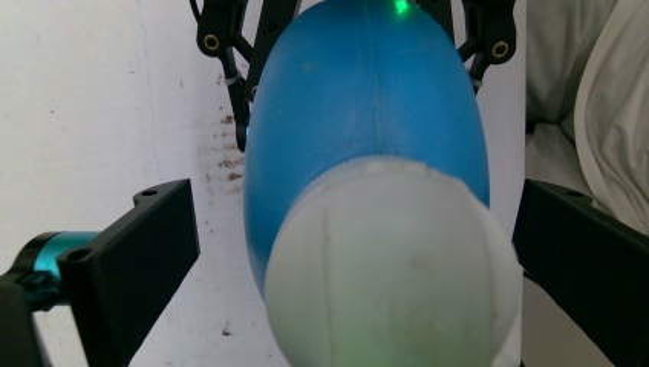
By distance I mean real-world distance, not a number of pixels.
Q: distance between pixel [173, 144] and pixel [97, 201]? Going straight from pixel [173, 144] to pixel [97, 201] covers 80 millimeters.
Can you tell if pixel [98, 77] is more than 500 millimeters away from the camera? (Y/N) N
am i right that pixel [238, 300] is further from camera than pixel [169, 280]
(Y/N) Y
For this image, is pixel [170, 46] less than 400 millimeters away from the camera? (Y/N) Y
